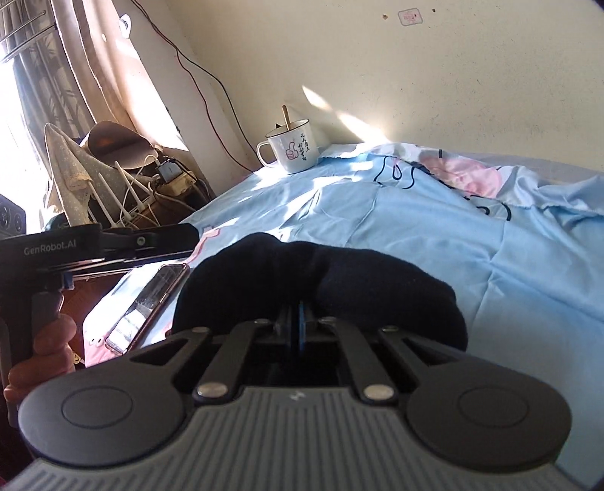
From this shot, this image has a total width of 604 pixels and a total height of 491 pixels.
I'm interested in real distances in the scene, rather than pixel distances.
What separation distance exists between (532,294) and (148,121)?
0.86 metres

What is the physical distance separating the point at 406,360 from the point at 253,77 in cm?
53.4

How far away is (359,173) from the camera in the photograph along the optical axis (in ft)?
1.35

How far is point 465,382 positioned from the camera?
2.15 inches

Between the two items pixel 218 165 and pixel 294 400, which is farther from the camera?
pixel 218 165

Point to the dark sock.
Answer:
(321, 280)

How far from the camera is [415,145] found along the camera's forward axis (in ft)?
1.14

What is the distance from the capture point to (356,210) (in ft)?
1.09

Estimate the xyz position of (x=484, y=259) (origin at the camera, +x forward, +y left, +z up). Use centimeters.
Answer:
(18.7, -14.7, -1.2)

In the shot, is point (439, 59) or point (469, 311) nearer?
point (469, 311)

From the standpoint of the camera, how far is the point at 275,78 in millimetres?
428

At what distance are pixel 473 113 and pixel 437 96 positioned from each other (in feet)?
0.16

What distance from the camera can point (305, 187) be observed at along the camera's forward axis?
445mm

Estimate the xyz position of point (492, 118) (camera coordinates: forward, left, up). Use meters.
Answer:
(0.244, -0.223, 0.146)

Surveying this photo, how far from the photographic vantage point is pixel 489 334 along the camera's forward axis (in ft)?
0.46

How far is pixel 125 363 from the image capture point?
0.197ft

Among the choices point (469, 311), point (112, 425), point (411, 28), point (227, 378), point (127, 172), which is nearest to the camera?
point (112, 425)

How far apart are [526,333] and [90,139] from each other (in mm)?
858
